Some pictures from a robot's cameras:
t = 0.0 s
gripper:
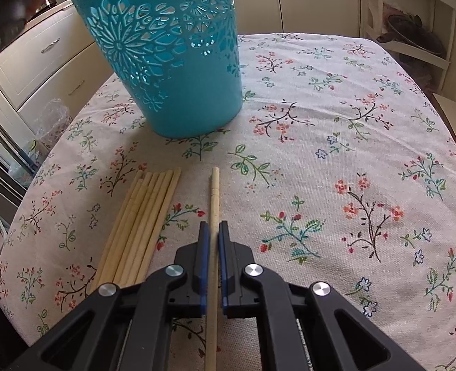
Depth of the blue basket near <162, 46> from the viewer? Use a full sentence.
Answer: From the lens, the blue basket near <162, 46> is about 11.0 centimeters away.
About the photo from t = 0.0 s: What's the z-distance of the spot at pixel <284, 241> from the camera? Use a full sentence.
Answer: The range from the camera to the spot at pixel <284, 241> is 12.1 centimeters.
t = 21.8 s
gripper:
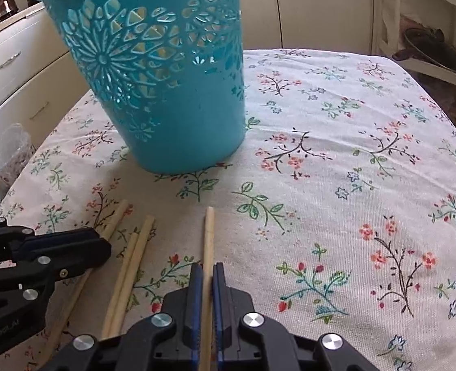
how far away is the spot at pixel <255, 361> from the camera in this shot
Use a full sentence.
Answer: From where the picture was taken, the spot at pixel <255, 361> is about 6.0 centimeters away.
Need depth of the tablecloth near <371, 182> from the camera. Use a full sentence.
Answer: The camera's distance to the tablecloth near <371, 182> comes out to 15.4 centimeters.
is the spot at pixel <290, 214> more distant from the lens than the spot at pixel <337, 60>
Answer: No.
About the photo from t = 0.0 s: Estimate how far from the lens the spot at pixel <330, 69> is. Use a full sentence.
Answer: The spot at pixel <330, 69> sits 21.4 centimeters from the camera.
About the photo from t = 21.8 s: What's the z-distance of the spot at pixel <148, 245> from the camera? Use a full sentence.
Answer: The z-distance from the camera to the spot at pixel <148, 245> is 14.5 centimeters.
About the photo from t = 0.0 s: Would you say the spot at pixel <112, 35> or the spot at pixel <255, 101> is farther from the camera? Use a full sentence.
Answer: From the camera's viewpoint, the farther of the spot at pixel <112, 35> and the spot at pixel <255, 101> is the spot at pixel <255, 101>.
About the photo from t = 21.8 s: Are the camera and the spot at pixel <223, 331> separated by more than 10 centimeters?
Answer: No.
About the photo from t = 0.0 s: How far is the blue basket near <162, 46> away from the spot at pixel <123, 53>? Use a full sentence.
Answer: The 3D distance between the blue basket near <162, 46> and the spot at pixel <123, 53> comes to 2.9 centimeters.
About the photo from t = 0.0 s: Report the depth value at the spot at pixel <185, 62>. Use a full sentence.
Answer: Looking through the camera, the spot at pixel <185, 62> is about 12.5 centimeters away.
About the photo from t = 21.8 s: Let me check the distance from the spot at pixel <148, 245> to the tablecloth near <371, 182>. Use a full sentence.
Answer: The direct distance between the spot at pixel <148, 245> and the tablecloth near <371, 182> works out to 15.5 centimeters.
